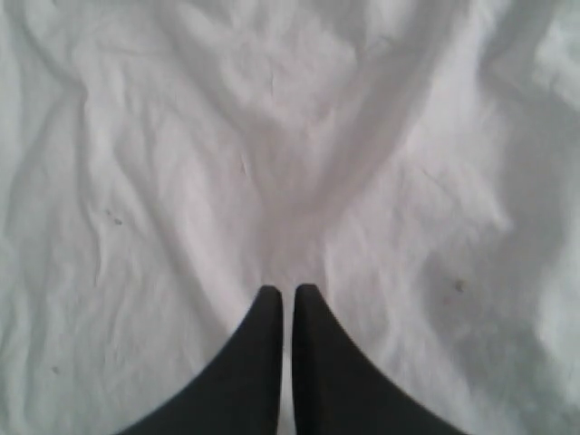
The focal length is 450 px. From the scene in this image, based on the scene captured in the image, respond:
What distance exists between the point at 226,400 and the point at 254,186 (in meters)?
0.161

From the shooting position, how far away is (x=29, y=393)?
30.3 centimetres

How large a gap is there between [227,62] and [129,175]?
88 millimetres

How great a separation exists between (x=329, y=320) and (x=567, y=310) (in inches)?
5.10

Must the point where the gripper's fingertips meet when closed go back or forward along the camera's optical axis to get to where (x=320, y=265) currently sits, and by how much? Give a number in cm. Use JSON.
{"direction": "forward", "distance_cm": 9.2}

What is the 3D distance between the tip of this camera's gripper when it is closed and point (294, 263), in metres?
0.098

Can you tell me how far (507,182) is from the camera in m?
0.180

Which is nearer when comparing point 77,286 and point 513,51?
point 513,51

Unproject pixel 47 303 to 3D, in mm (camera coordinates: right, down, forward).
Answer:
(-155, 67, 292)

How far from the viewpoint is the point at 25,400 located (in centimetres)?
30.5

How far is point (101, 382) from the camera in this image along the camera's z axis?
0.275 m

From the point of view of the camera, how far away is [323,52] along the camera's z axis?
0.198 meters

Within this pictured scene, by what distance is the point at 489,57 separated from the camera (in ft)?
0.573

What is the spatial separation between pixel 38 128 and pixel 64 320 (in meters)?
0.122

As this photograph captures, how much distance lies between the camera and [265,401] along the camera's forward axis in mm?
67

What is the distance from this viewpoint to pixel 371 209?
7.89 inches

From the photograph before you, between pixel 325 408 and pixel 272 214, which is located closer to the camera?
pixel 325 408

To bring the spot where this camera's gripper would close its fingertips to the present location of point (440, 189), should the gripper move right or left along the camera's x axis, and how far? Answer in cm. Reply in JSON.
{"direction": "right", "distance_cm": 6.5}

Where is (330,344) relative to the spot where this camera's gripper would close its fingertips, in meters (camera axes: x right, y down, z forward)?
(0.009, -0.004, -0.034)

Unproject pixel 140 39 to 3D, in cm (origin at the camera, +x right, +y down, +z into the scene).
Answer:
(-7.9, -8.6, 24.1)

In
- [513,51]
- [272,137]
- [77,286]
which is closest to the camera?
[513,51]

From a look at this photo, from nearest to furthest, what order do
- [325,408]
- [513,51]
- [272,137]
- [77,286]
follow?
[325,408], [513,51], [272,137], [77,286]

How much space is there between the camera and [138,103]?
0.248 m

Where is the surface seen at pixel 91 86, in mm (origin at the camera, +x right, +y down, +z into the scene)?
(-112, -65, 258)

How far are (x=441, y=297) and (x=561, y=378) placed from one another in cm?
5.4

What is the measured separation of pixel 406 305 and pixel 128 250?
15.9cm
